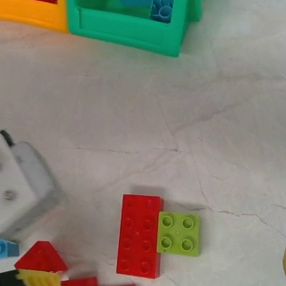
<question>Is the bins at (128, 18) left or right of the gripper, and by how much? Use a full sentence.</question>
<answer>The side offset from the fingertips to the bins at (128, 18) works out to 1.8 centimeters to the right.</answer>
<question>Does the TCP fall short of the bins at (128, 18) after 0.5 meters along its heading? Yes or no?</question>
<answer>No.</answer>
